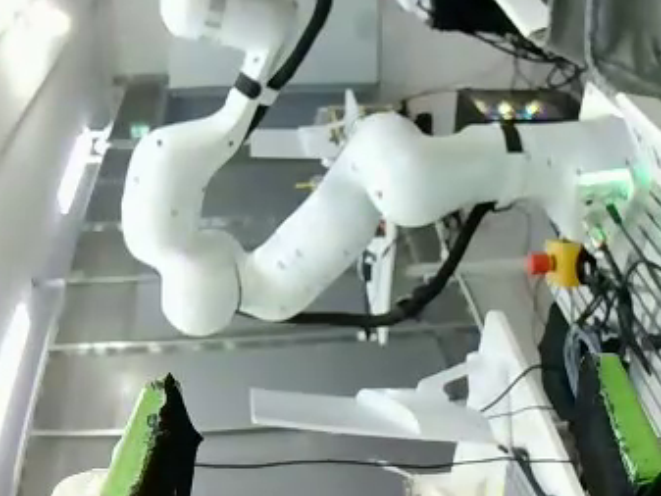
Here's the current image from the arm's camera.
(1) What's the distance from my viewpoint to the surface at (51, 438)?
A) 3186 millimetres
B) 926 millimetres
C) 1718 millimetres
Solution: A)
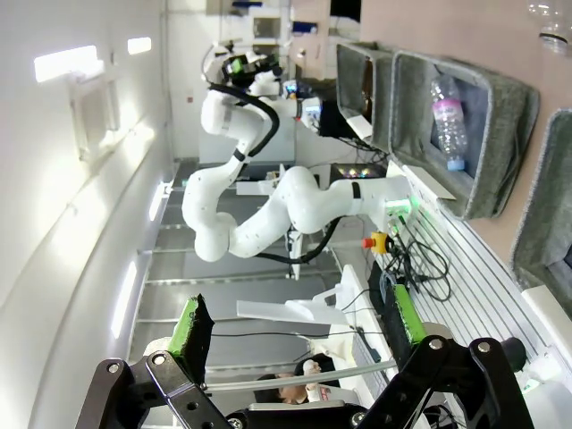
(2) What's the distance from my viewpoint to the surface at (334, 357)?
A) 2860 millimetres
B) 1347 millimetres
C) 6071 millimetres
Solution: B)
